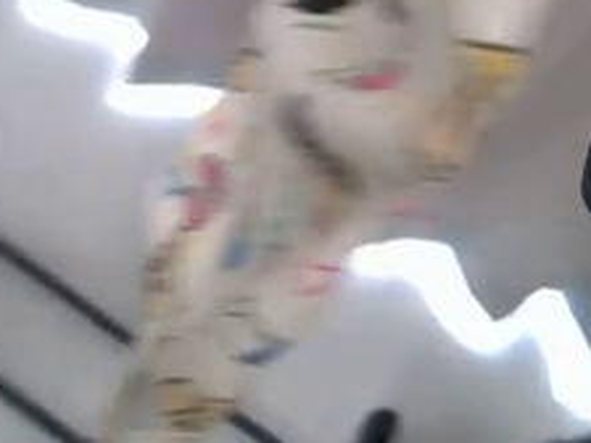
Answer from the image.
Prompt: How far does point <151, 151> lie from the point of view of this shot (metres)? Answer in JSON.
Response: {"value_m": 1.23}

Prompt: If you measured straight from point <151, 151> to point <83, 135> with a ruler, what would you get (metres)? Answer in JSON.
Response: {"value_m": 0.10}

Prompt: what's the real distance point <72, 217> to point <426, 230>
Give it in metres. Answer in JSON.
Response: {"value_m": 0.53}

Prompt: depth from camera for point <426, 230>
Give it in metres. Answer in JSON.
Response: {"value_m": 1.32}

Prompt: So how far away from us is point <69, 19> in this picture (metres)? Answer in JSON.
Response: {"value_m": 1.25}

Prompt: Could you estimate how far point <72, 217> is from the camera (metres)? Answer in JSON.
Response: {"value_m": 1.15}

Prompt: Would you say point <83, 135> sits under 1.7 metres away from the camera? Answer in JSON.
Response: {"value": true}

